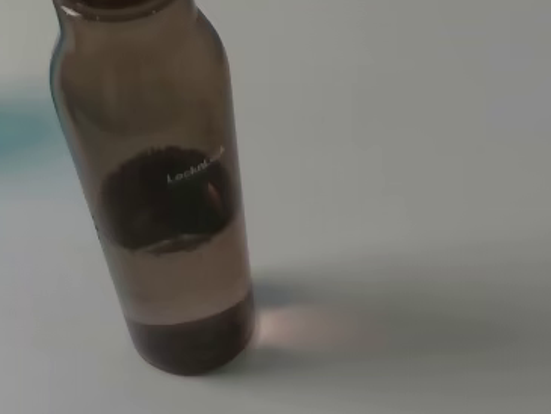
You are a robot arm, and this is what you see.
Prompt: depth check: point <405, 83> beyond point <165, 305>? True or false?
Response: True

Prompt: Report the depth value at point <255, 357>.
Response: 46.0 cm

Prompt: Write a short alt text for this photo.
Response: A see-through brown bottle stands on a plain pale grey surface and casts a shadow to the right.

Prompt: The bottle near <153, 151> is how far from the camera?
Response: 34.7 cm

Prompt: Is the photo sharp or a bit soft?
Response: The photo is a bit soft, with slightly blurry details.

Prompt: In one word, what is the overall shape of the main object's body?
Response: Cylindrical

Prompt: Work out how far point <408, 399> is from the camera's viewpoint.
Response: 44.1 cm

